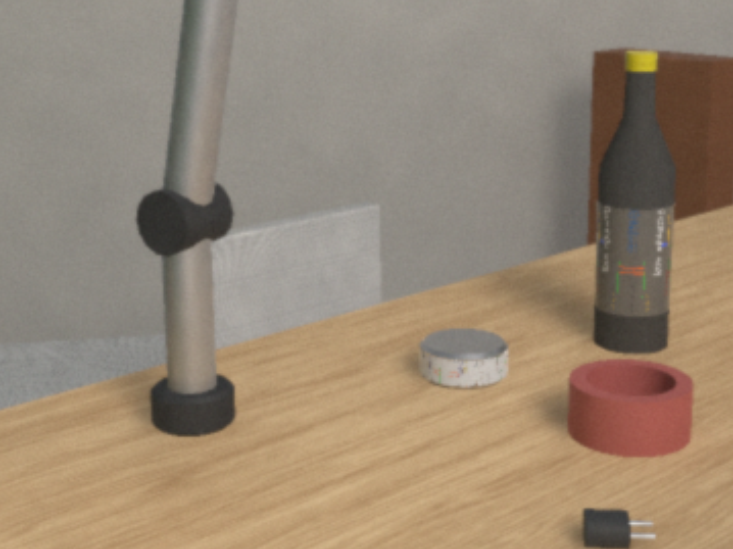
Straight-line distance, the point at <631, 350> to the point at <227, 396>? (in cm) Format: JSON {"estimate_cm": 43.0}
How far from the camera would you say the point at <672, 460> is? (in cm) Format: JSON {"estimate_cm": 105.1}
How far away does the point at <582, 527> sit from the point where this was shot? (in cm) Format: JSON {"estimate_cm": 92.5}
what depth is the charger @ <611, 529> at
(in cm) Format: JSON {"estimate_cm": 89.9}
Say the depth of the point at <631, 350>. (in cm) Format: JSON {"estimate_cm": 129.5}
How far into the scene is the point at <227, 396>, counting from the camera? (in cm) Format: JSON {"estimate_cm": 111.4}
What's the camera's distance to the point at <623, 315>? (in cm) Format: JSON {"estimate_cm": 128.8}
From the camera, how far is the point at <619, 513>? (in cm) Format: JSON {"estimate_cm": 91.3}
